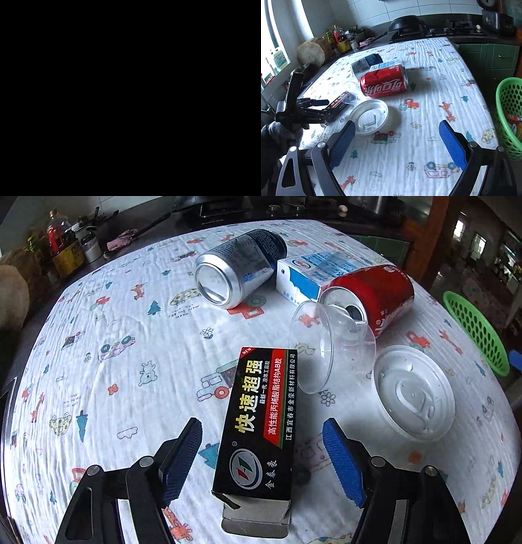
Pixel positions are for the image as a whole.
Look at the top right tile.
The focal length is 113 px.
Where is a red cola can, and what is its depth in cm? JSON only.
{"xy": [385, 83], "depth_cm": 25.3}
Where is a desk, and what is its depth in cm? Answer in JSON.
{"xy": [433, 94], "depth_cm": 25.2}
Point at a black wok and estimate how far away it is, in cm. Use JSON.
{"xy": [405, 22], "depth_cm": 77.5}
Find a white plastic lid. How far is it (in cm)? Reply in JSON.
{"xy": [369, 116], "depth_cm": 25.0}
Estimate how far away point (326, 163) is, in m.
0.05
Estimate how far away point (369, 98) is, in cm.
30.2
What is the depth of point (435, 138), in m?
0.17
